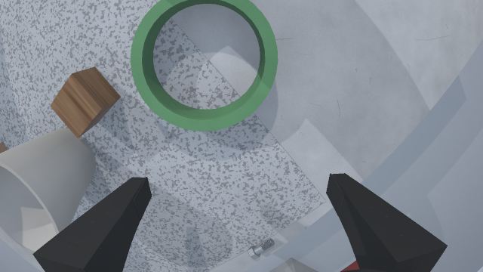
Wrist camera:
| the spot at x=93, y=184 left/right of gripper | left |
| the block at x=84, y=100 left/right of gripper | left |
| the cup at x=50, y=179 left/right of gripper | left |
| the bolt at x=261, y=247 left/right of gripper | right |
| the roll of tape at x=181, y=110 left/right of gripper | left |
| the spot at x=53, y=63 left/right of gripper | left |
